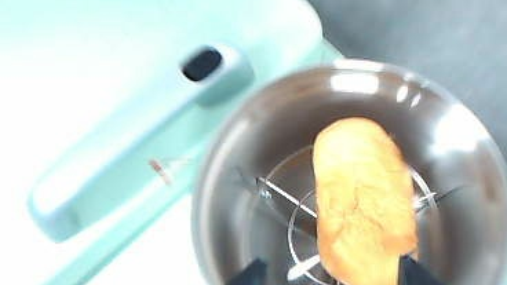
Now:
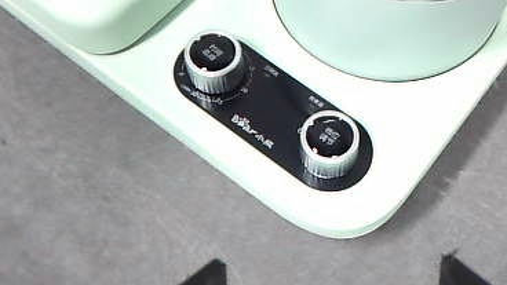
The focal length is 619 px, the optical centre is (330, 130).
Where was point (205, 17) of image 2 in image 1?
[132, 276]
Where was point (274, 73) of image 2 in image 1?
out of view
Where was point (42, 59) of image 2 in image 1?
out of view
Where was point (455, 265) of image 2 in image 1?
on the gripper
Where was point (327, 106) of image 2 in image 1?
out of view
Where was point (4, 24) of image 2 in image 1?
out of view
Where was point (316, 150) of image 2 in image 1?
out of view
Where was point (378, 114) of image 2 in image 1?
out of view
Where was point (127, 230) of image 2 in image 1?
out of view
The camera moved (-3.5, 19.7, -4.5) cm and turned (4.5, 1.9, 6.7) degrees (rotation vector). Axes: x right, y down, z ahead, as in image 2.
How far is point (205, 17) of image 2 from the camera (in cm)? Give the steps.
In image 1: (132, 276)
Lens distortion: small
Without the rotation = (132, 276) rotated by (-4.5, -1.9, -6.7) degrees = (126, 355)
Parallax in y = 355 − 17 = 338 px
Pixels from centre = 355 − 130 = 225 px
Depth = (focal length × move down − pixels from centre × move ahead) ÷ parallax = (619 × 19.7 − 225 × (-4.5)) ÷ 338 = (12194.3 − (-1012.5)) ÷ 338 = 13206.8 ÷ 338 = 39.1 cm
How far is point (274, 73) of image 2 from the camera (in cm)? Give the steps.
In image 1: out of view, so can't triangulate
Estimated depth ≈ 37.5 cm
